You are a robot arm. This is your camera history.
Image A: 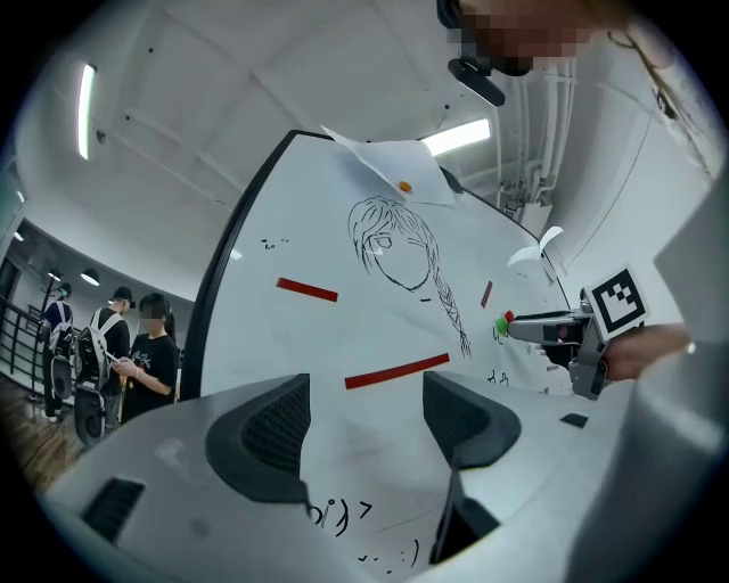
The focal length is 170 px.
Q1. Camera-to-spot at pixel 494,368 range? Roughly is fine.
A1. 211 mm

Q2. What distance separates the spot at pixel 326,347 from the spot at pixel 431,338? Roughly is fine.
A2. 122 mm

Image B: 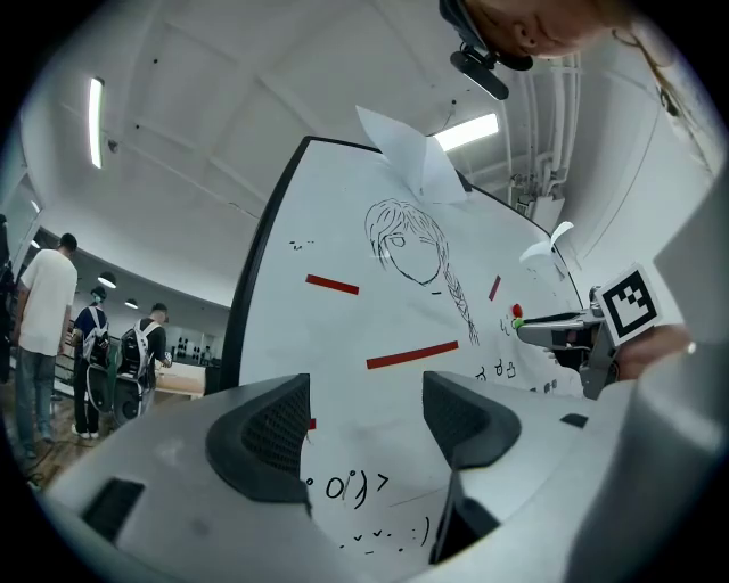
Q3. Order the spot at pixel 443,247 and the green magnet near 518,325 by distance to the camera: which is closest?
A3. the green magnet near 518,325

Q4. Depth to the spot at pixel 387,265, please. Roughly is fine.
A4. 234 mm

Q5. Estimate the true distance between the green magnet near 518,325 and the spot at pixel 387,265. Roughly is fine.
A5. 222 mm

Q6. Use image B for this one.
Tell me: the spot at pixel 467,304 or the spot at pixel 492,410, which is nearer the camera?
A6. the spot at pixel 492,410

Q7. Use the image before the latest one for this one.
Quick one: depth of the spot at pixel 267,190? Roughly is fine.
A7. 208 mm

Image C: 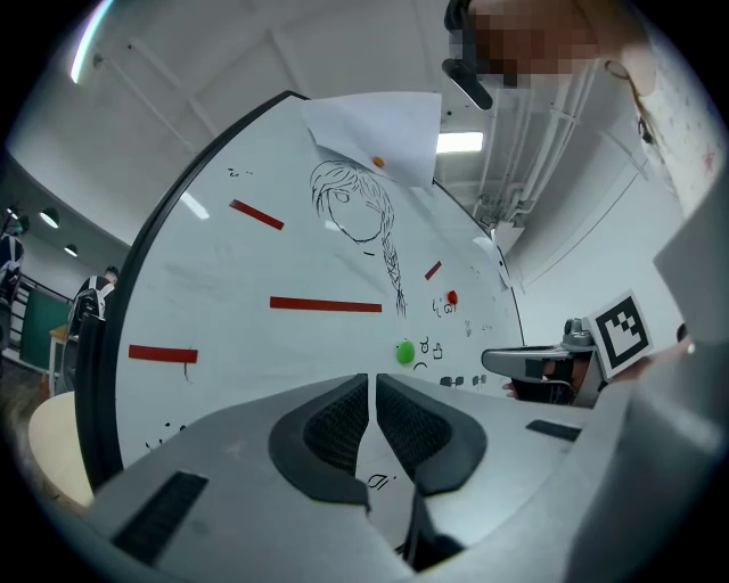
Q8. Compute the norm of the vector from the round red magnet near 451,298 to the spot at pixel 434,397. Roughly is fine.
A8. 282 mm

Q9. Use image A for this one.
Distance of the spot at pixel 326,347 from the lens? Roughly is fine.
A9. 153 mm

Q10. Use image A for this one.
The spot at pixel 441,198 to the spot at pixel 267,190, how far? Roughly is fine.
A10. 361 mm

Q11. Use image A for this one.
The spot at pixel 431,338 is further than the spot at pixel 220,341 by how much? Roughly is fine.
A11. 74 mm

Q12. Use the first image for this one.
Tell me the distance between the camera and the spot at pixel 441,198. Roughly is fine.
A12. 359 mm

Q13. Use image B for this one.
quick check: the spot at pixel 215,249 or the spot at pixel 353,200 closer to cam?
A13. the spot at pixel 353,200

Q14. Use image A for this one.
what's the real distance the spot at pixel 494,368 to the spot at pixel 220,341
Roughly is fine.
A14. 341 mm

